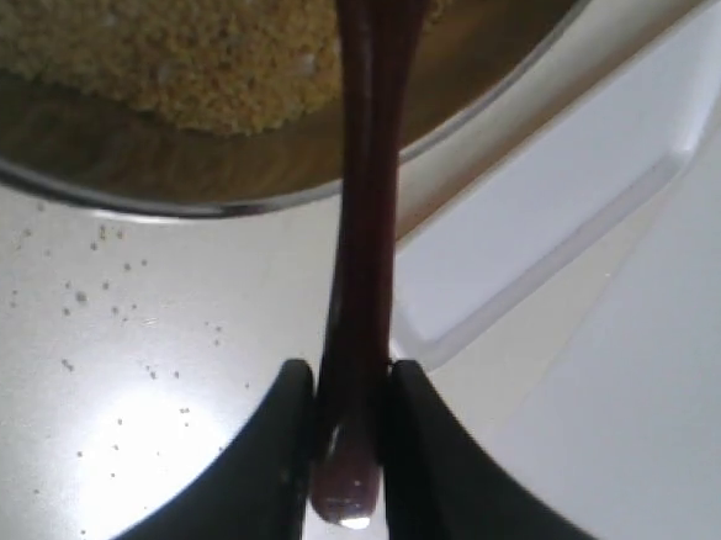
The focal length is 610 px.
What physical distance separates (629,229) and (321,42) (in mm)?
477

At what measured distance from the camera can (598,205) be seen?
1.406 feet

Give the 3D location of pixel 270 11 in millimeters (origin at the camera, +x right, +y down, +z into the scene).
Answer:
(-16, -45, 104)

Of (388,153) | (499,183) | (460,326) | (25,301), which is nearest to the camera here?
(388,153)

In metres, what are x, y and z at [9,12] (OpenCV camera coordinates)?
(-0.045, -0.033, 0.077)

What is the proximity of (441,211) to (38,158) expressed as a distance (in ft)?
0.73

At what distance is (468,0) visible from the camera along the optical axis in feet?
0.41

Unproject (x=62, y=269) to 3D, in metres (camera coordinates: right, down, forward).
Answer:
(-0.087, 0.000, 0.179)

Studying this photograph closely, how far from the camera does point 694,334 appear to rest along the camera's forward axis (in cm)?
56.4

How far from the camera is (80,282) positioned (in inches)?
7.37

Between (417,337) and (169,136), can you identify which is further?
(417,337)

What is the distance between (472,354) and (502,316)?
0.07m

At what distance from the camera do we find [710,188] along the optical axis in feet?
1.64

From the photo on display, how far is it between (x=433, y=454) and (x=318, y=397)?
2.9cm

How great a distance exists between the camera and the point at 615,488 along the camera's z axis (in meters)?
0.74

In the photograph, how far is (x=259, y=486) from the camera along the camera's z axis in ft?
0.25

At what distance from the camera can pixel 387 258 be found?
10.4 centimetres

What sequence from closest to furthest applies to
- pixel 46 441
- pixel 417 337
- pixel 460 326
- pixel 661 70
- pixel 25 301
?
pixel 25 301 < pixel 46 441 < pixel 661 70 < pixel 417 337 < pixel 460 326

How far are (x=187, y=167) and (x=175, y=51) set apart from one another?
0.02 metres

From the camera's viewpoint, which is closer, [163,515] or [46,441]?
[163,515]

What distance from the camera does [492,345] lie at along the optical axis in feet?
1.74

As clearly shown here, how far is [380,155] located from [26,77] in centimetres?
5.3

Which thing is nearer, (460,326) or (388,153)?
(388,153)
